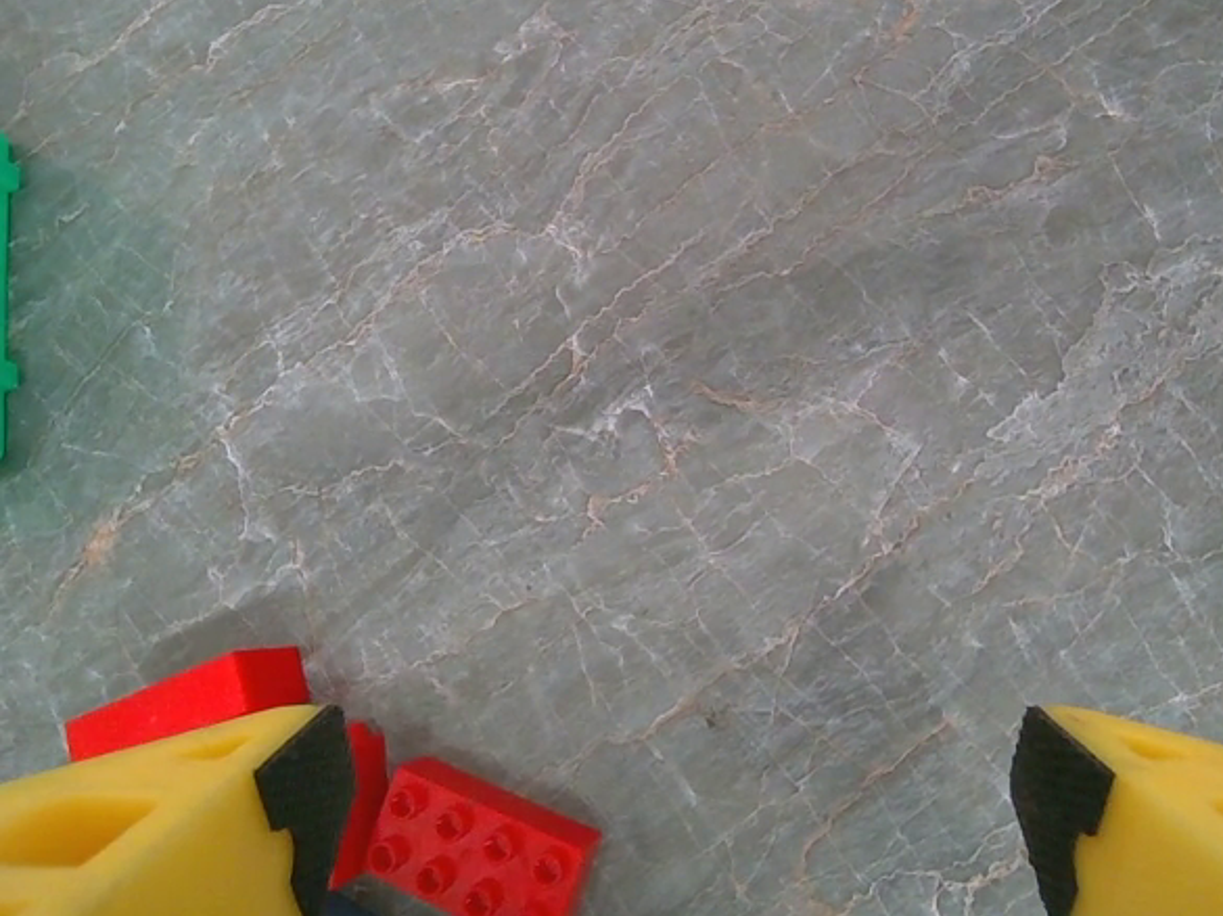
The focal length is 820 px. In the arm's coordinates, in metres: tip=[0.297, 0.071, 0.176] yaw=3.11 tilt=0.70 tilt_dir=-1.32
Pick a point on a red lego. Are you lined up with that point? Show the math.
Red lego: at (494, 860)
Where the gripper would land, going straight down: (798, 663)
Gap right in the picture ≈ -0.086 m
Gap up in the picture ≈ -0.056 m
Picture right, in the arm's axes = (cos(yaw), sin(yaw)) = (cos(3.11), sin(3.11)) = (-1.000, 0.032)
Picture up, in the arm's axes = (-sin(yaw), cos(yaw)) = (-0.032, -1.000)
Move = gap right × picture right + gap up × picture up = -0.086 × (-1.000, 0.032) + (-0.056) × (-0.032, -1.000) = (0.088, 0.053) m
New position = tip + move = (0.297, 0.071) + (0.088, 0.053) = (0.385, 0.124) m
Distance to move = √(0.088² + 0.053²) = 0.103 m
Lined up (within 0.02 m)? 0.103 ≥ 0.02, so no
